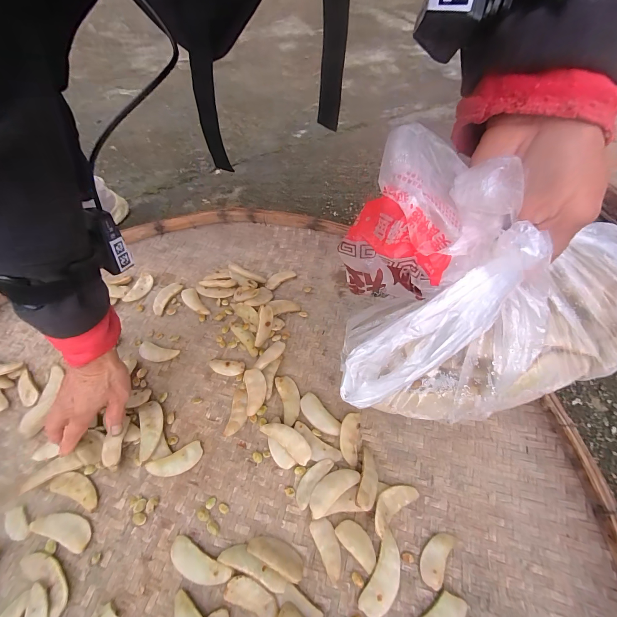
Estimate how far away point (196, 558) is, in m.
0.32
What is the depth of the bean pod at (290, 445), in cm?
38.0
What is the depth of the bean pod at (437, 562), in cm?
32.5
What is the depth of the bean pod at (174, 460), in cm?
37.1
